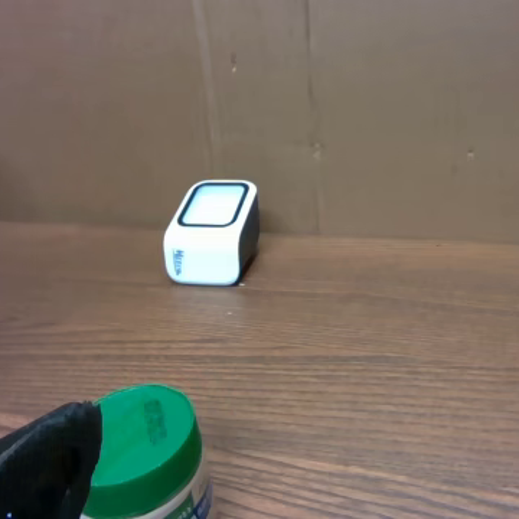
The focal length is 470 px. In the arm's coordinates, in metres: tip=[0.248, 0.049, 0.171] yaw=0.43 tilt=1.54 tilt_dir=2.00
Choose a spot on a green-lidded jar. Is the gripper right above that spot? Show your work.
Green-lidded jar: pixel (150, 480)
Spot straight below the gripper: below the picture
Offset right in the picture: about -0.084 m
Offset up in the picture: about 0.075 m
Picture right, in the arm's axes = (cos(yaw), sin(yaw)) = (cos(0.43), sin(0.43)) = (0.909, 0.417)
Picture up, in the arm's axes = (-sin(yaw), cos(yaw)) = (-0.417, 0.909)
Move = offset right * picture right + offset up * picture up = -0.084 * (0.909, 0.417) + 0.075 * (-0.417, 0.909) = (-0.108, 0.033) m
New position = tip + move = (0.248, 0.049) + (-0.108, 0.033) = (0.140, 0.082) m
Length of the move = sqrt((-0.108)^2 + 0.033^2) = 0.113 m
Lined up (within 0.02 m)? 0.113 >= 0.02, so no
